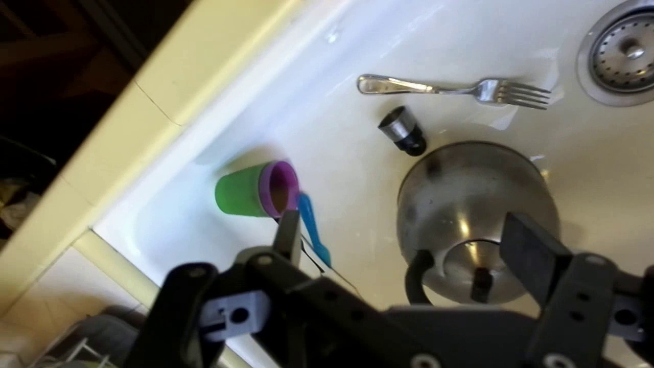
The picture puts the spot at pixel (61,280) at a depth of 19.6 in.
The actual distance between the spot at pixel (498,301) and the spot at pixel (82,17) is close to 54.7 in.
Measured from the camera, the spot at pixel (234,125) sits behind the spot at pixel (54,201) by 3.7 in.
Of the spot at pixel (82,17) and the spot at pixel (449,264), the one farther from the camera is the spot at pixel (82,17).
